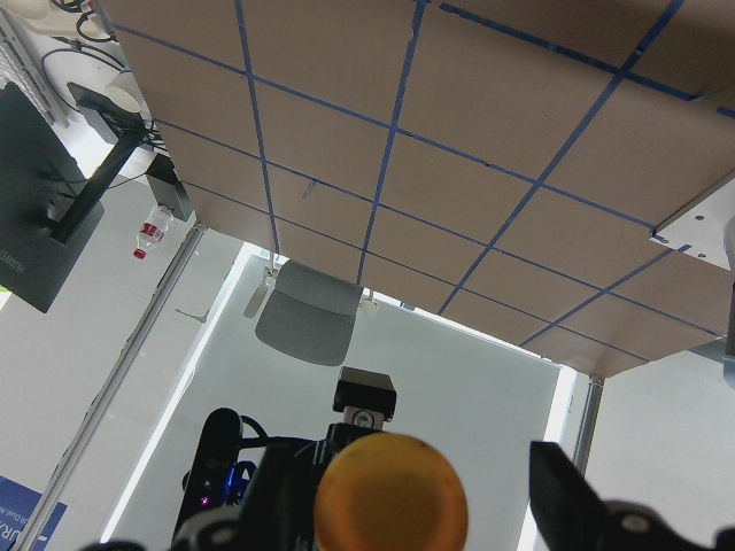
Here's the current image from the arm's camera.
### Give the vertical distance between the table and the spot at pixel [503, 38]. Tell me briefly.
Its height is 0.000 meters.

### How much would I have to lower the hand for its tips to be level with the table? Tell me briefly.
The drop is 0.500 meters.

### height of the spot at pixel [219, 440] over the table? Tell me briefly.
Its height is 0.513 meters.

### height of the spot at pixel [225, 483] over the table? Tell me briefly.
It's 0.533 meters up.

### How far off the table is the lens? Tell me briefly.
It's 0.513 meters up.

